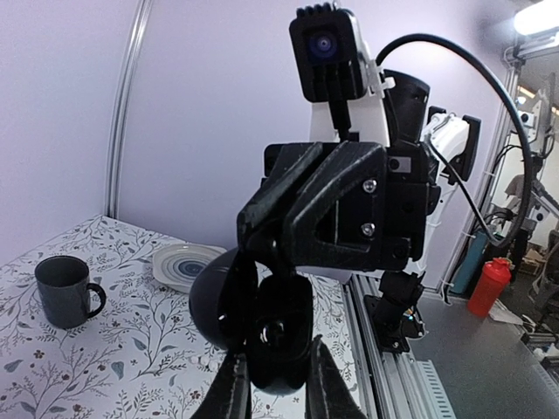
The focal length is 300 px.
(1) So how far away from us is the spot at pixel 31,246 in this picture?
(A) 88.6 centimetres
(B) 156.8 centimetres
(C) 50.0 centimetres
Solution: C
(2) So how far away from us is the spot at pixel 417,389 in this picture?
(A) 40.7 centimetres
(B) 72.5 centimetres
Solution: A
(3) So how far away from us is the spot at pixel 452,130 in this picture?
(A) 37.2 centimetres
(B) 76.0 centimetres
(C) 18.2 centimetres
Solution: A
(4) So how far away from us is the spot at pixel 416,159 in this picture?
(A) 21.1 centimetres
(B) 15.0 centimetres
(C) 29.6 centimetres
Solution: B
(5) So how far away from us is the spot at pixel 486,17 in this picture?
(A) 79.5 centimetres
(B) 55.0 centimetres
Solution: B
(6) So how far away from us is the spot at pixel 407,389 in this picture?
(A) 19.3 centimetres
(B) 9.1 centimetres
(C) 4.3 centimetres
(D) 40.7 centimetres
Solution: D
